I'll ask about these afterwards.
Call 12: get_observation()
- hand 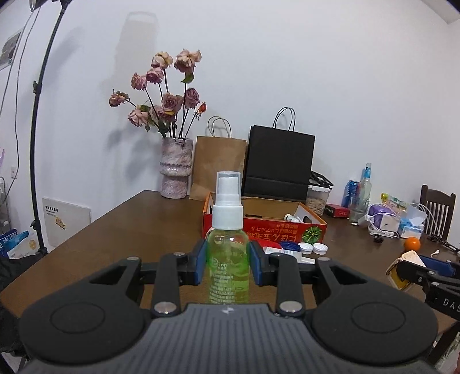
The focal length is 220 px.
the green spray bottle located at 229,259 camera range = 13.9 centimeters
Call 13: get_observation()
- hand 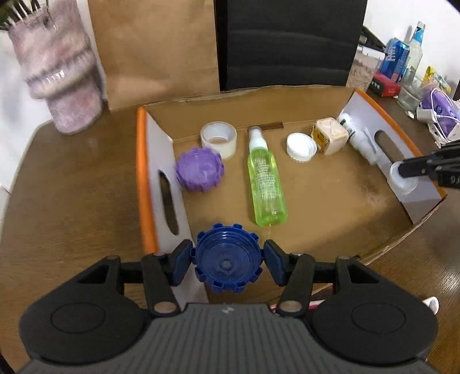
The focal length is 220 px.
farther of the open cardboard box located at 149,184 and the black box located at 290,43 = the black box
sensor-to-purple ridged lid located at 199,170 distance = 23.3 centimeters
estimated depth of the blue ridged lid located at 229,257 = 14.8 centimeters
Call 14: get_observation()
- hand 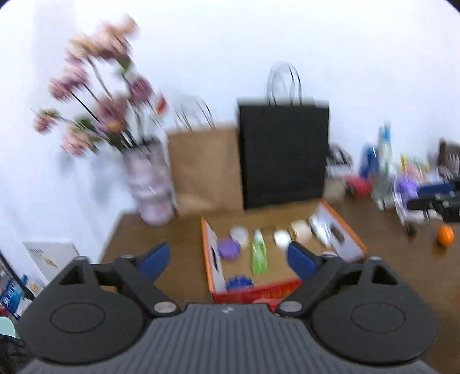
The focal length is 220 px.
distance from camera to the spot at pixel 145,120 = 59.7 centimeters
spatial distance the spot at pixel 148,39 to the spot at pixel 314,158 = 60.9 centimeters
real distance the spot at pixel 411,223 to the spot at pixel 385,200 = 14.4 centimeters
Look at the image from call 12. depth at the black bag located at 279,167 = 81.0 centimeters
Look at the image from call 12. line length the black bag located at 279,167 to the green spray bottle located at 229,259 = 71.2 centimeters
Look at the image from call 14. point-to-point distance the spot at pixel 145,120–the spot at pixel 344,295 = 66.3 centimeters
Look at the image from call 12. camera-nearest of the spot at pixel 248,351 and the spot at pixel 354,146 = the spot at pixel 248,351
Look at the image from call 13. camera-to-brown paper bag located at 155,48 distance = 27.4 centimeters
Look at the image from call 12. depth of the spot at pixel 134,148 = 91.4 centimeters
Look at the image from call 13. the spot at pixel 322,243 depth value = 20.9 centimeters
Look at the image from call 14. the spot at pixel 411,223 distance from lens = 49.1 centimeters
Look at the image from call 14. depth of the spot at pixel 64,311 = 4.5 centimeters
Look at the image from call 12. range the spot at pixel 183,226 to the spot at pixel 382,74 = 120.9 centimeters
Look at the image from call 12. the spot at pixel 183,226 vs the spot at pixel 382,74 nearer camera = the spot at pixel 183,226
